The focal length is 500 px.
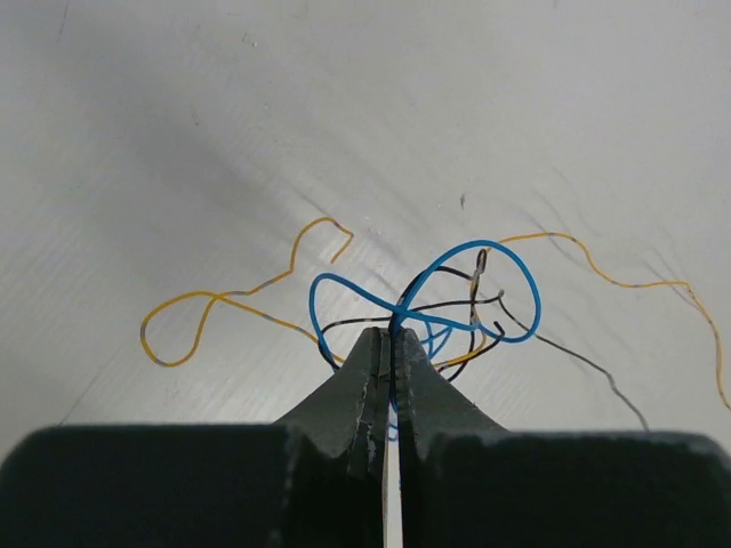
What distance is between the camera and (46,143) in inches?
8.19

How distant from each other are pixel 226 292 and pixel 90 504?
0.694 ft

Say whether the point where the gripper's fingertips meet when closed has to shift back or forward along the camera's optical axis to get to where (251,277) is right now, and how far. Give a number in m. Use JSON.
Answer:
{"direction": "forward", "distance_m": 0.089}

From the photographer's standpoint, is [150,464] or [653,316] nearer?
[150,464]

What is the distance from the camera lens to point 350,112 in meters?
0.236

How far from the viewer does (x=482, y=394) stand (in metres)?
0.284

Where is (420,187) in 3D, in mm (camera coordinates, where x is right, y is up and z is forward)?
(28, 44, 252)

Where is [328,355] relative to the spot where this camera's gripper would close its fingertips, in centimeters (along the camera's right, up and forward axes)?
(-2.6, -2.1, 10.4)

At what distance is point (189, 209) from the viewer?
0.226m

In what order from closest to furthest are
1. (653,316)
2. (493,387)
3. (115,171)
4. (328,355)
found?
(115,171) → (328,355) → (493,387) → (653,316)

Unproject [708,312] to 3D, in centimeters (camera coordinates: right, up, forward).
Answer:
(23.3, -2.6, 31.9)

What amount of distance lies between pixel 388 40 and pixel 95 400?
21.6 centimetres

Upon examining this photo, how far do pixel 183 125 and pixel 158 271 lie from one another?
66 millimetres

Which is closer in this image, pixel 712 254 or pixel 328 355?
pixel 328 355

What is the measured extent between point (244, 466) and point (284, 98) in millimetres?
219

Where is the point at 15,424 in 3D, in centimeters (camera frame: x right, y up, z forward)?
(-15.5, -6.6, 22.4)

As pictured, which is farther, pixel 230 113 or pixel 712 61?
pixel 712 61

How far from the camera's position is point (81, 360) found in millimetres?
226

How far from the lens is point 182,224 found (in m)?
0.226

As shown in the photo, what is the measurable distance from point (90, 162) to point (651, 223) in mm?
304

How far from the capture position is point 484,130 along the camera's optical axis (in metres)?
0.255

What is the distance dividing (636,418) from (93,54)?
36.6 cm

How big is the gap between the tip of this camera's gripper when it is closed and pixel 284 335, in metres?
0.109

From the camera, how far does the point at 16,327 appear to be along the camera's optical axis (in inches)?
8.55

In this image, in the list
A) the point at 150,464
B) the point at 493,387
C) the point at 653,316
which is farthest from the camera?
the point at 653,316

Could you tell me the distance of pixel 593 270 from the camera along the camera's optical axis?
0.288 metres

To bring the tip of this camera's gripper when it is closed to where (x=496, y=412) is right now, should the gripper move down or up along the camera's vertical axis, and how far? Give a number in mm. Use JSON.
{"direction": "down", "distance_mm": 62}
